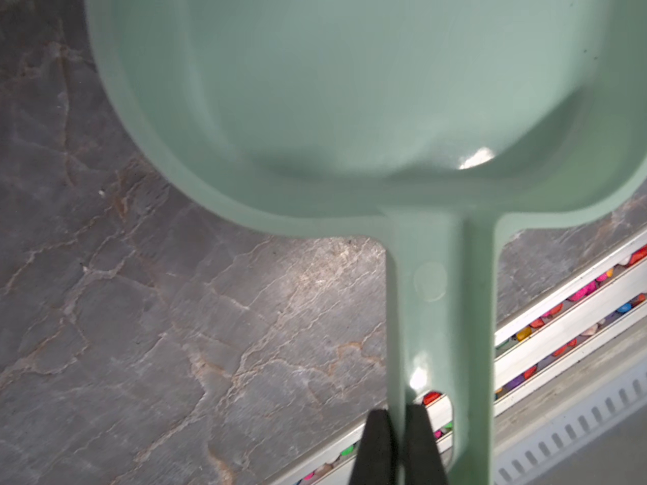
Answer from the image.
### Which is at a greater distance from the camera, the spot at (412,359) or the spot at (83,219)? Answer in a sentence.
The spot at (83,219) is the more distant one.

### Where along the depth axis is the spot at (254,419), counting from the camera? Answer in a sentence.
Its depth is about 0.205 m.

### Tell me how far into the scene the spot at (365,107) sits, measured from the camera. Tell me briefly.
0.103 m or so.

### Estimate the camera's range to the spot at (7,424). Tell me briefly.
Looks like 0.200 m.

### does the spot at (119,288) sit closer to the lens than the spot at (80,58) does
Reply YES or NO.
NO.

